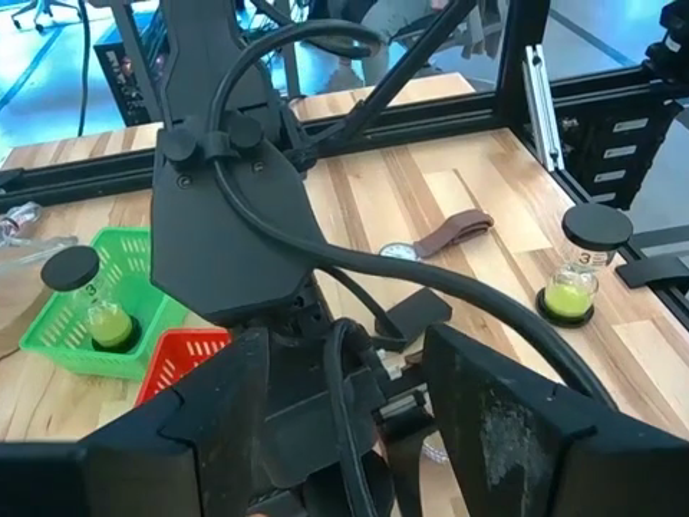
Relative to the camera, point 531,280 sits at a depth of 0.45 m.
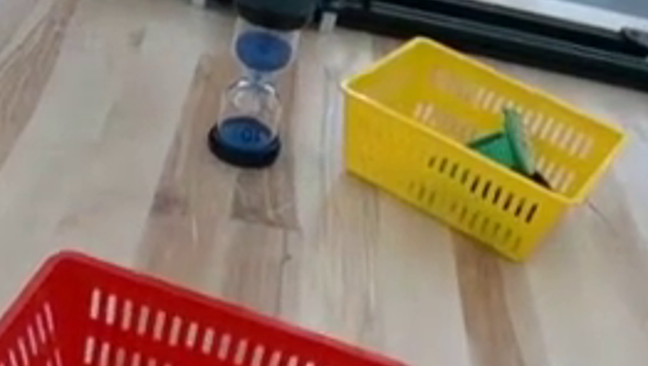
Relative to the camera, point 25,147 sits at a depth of 0.46 m.
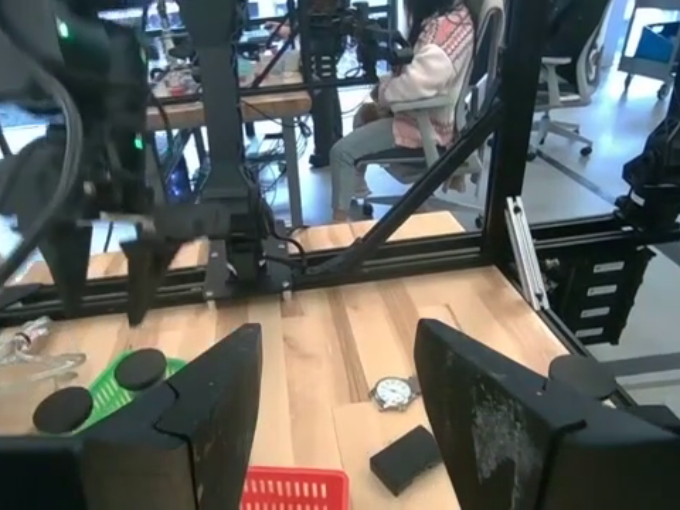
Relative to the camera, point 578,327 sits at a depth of 0.76 m.
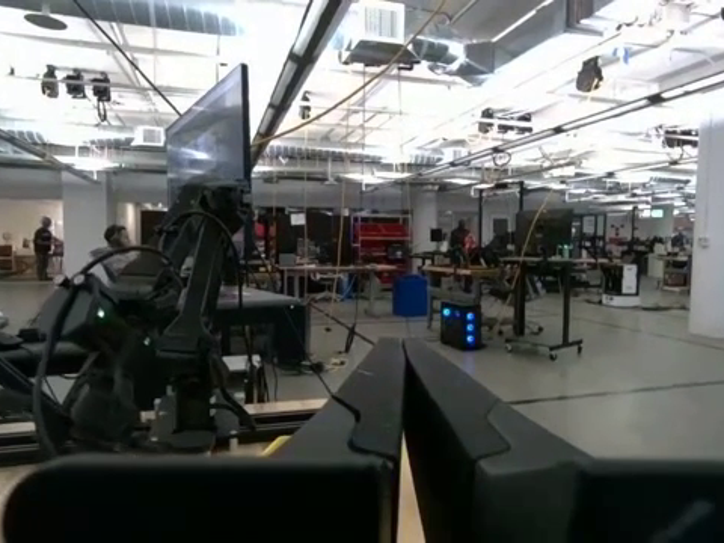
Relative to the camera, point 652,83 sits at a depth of 4.71 m.
